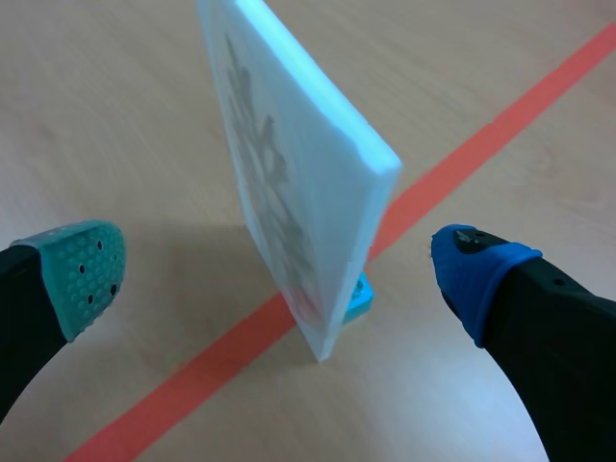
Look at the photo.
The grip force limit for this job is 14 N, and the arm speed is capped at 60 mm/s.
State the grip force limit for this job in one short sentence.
The grip force limit is 14 N.
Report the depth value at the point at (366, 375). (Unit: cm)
approximately 18.4 cm
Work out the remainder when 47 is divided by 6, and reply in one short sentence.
The remainder is 5.
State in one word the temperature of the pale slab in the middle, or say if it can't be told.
Unknown
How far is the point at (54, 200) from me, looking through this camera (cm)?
approximately 24.3 cm
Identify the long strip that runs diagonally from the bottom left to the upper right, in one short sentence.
It looks like a strip of red tape stuck on the surface.
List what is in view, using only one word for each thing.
Slab, tape, table, gripper
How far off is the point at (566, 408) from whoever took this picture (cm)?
approximately 6.9 cm
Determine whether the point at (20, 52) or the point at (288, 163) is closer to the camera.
the point at (288, 163)
